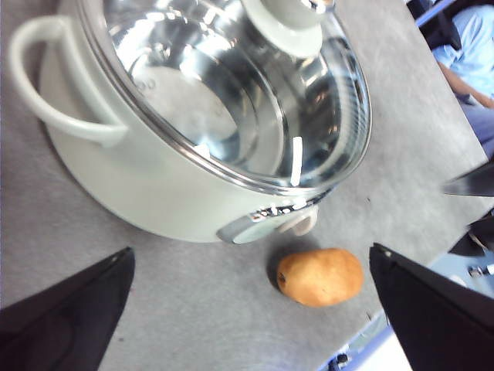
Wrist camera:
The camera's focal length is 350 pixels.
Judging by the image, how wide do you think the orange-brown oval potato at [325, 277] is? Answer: 5.4 cm
